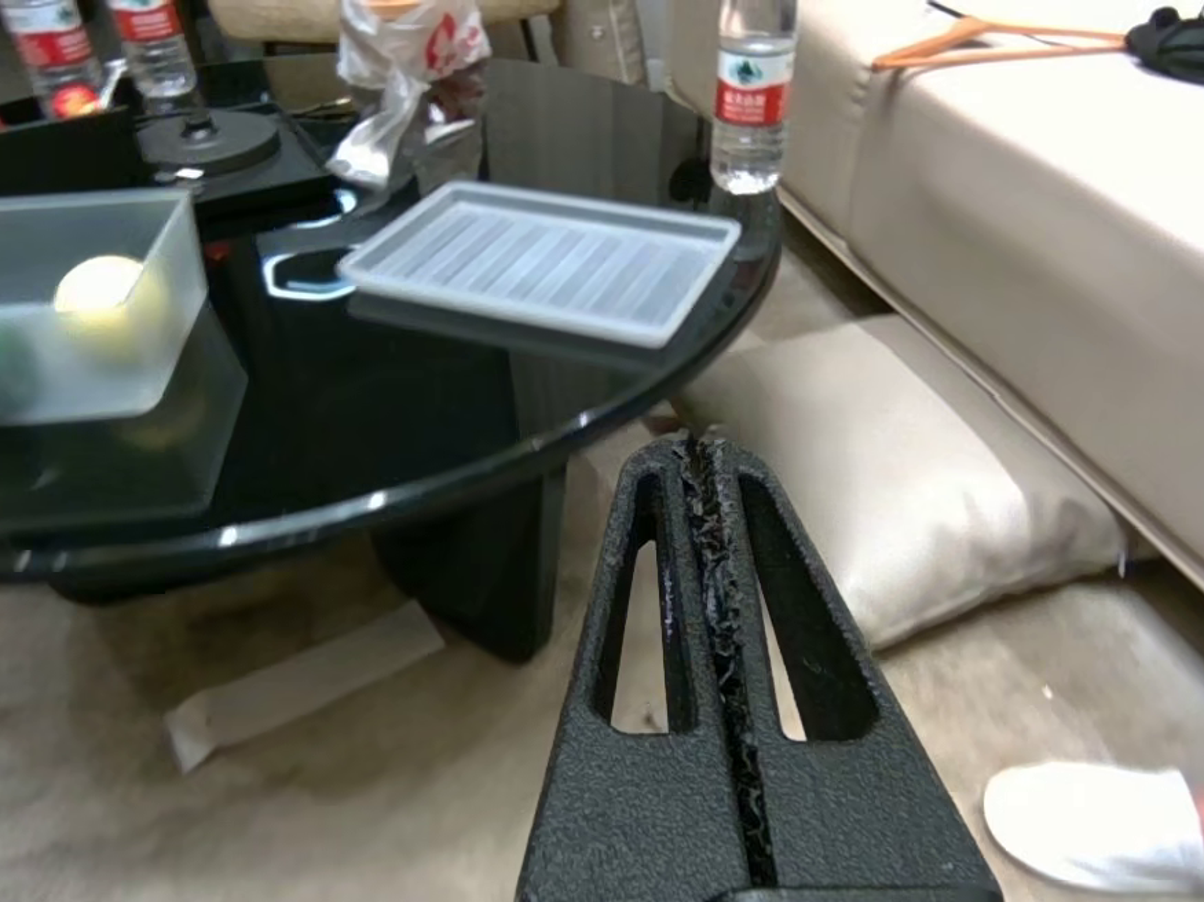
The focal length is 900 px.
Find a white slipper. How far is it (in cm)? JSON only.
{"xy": [1097, 822], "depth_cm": 73.9}
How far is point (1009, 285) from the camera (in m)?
0.97
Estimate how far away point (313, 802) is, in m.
0.80
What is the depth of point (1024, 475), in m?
0.93
